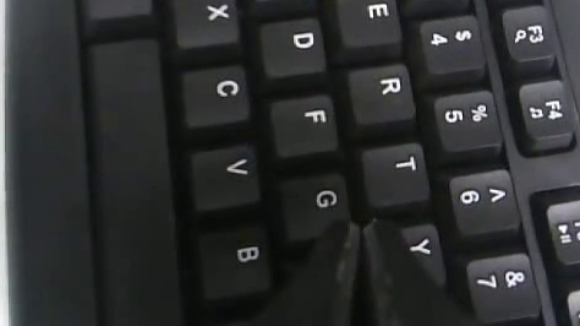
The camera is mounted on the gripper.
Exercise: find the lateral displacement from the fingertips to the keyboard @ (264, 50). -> left: 0.022 metres
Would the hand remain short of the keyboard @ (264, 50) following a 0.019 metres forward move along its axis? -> yes
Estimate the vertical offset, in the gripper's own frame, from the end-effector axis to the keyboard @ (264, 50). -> up: 0.041 metres
